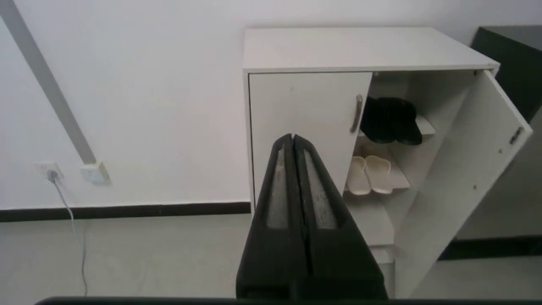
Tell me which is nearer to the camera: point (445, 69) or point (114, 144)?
point (445, 69)

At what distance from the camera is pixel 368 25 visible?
2.281 feet

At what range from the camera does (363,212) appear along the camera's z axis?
97.5 cm

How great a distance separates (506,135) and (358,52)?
0.304 meters

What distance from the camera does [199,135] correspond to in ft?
2.873

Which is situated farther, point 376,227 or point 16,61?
point 376,227

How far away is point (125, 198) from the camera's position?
1040 millimetres

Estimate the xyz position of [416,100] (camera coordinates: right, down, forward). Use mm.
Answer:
(404, -154, 767)

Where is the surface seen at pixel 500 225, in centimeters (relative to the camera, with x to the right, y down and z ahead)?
(71.9, 21.8, 86.2)

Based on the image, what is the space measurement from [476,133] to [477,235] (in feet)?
1.643

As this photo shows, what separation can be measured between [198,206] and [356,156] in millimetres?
619

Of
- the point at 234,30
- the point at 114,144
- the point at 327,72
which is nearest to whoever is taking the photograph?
the point at 327,72

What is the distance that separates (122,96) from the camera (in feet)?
2.557

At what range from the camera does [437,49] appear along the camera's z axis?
1.833 ft

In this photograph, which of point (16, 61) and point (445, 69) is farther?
point (16, 61)

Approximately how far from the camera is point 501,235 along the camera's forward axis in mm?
901

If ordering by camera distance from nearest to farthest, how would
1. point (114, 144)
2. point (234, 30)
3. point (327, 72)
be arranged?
point (327, 72) < point (234, 30) < point (114, 144)

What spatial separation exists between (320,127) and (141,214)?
85.5 centimetres

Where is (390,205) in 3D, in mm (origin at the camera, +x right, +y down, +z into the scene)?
(406, 167, 934)

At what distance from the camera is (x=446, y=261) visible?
990 millimetres

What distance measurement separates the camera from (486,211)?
79.5 cm

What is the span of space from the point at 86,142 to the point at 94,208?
1.068ft

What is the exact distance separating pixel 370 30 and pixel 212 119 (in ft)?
1.610
